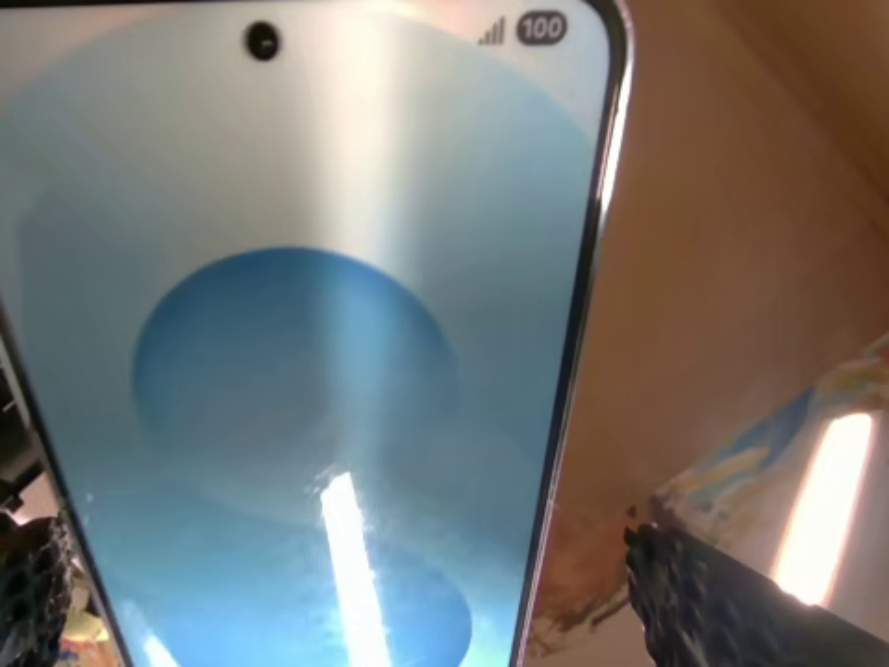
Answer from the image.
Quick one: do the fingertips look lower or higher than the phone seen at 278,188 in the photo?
lower
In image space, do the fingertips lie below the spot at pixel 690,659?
no
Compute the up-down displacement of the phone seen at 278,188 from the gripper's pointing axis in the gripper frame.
0.058 m up
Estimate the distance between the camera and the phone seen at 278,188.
around 0.065 m
